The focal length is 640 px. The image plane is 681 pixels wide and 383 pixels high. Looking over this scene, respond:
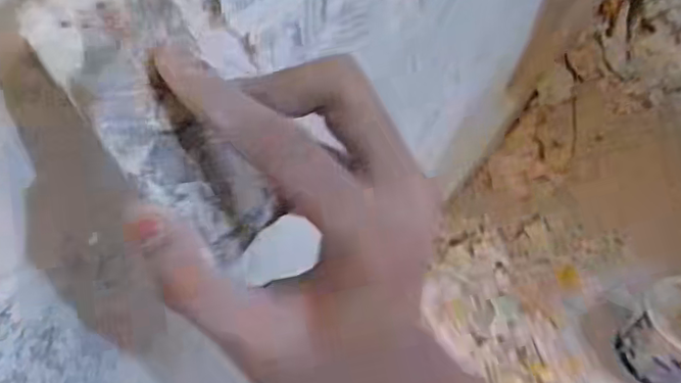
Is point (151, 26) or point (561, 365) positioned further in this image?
point (561, 365)

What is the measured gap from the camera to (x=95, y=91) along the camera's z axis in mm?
171

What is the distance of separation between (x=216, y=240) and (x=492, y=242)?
70.8 centimetres

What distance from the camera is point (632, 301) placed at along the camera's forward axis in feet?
2.902

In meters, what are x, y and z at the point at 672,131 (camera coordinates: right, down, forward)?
(0.627, -0.116, 1.296)

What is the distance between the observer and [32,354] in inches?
10.41

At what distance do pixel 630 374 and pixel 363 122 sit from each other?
0.800m

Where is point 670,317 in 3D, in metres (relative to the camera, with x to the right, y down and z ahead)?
(0.432, 0.166, 0.901)

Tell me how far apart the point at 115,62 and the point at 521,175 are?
98.7cm

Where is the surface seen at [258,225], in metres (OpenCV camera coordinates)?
(-0.029, 0.012, 0.222)

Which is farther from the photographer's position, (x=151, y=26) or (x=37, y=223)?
(x=37, y=223)

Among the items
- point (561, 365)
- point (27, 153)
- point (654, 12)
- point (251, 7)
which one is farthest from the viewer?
point (654, 12)

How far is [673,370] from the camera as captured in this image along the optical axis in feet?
2.688

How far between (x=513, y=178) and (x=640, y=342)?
34.0 centimetres

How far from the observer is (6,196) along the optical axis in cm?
20.6

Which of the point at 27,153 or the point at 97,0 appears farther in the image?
the point at 27,153

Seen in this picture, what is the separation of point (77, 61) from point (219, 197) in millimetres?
66

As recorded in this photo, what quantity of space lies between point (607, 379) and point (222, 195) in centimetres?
78.4

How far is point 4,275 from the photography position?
223 mm

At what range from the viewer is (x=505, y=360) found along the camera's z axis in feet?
2.675

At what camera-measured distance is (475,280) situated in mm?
832

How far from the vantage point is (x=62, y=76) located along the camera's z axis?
16.2cm

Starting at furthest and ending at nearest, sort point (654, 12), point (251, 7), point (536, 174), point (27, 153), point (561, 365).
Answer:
1. point (654, 12)
2. point (536, 174)
3. point (561, 365)
4. point (251, 7)
5. point (27, 153)
